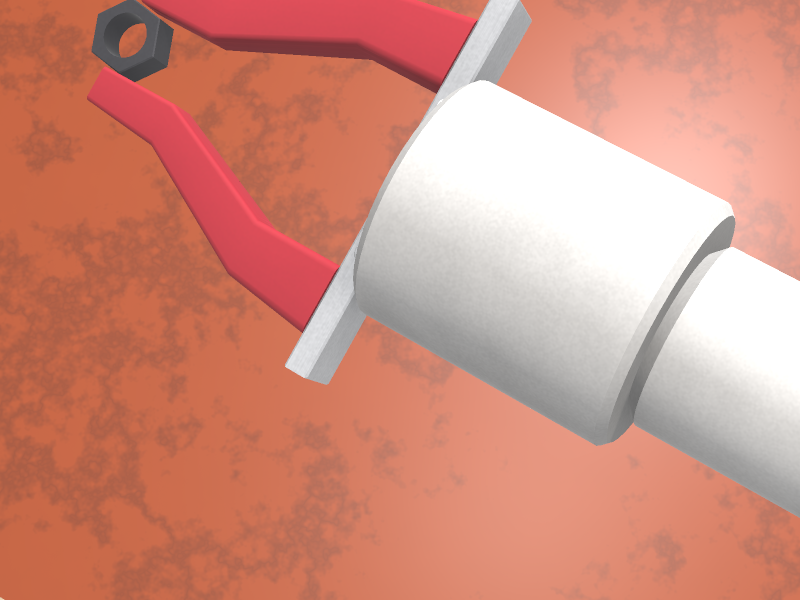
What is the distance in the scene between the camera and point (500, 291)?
0.333 metres

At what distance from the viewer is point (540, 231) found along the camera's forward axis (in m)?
0.331

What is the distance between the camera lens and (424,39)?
365 mm

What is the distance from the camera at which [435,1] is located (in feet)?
5.790

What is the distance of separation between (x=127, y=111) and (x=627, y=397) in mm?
133

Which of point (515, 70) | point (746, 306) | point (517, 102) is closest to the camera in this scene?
point (746, 306)

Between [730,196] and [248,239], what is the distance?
1395 mm

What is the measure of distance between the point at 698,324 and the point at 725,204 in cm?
3.0

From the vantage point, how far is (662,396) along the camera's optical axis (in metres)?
0.332

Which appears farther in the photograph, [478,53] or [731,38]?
[731,38]

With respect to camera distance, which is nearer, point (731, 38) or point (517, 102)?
point (517, 102)

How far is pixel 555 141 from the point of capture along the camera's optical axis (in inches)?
13.48

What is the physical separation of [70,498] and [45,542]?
0.159ft

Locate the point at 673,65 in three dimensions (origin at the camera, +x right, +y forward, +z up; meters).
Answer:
(0.287, 1.746, 0.246)

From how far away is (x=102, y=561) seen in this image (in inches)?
63.86

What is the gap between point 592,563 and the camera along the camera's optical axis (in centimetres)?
161.9

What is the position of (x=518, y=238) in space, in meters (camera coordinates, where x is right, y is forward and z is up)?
(0.024, 0.331, 0.012)
